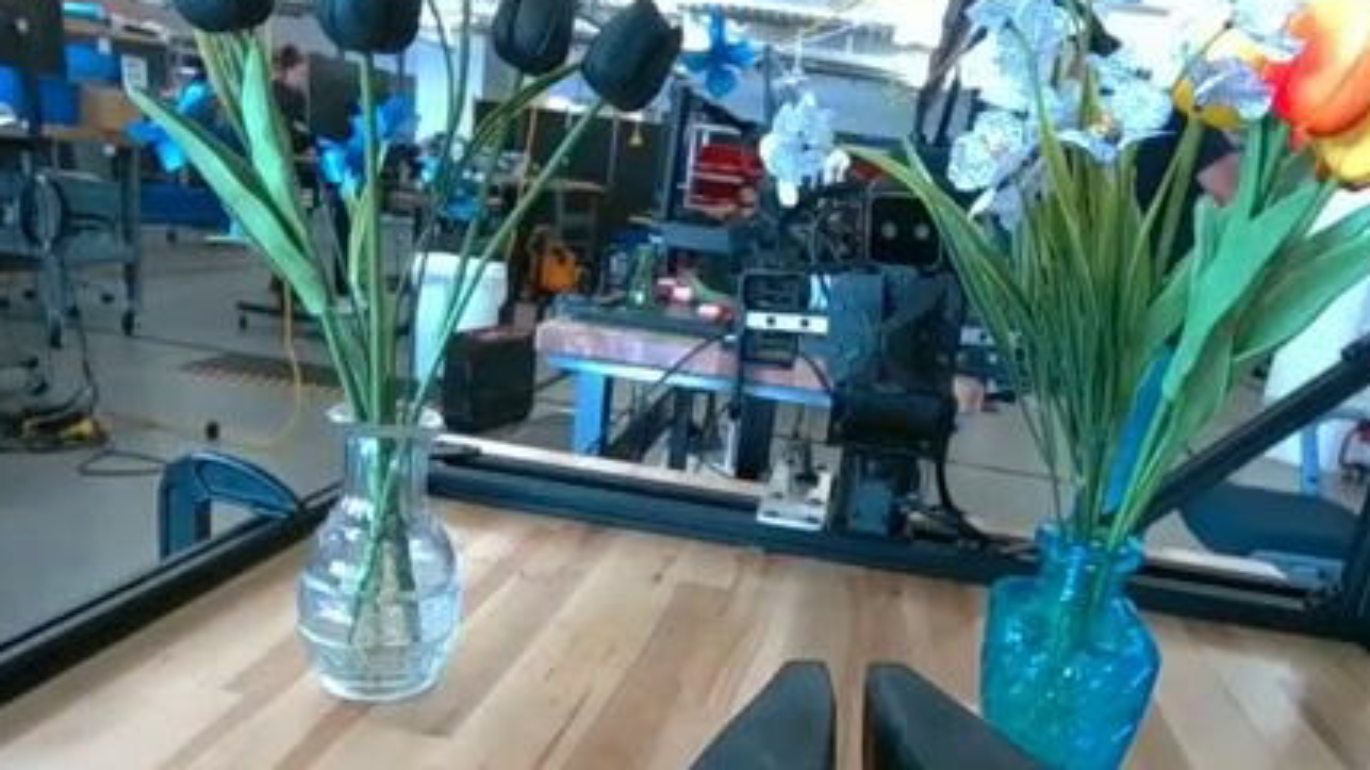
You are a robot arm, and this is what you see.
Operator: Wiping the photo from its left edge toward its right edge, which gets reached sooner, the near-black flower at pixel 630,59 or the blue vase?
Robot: The near-black flower.
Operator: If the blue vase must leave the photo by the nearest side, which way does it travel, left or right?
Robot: Right.
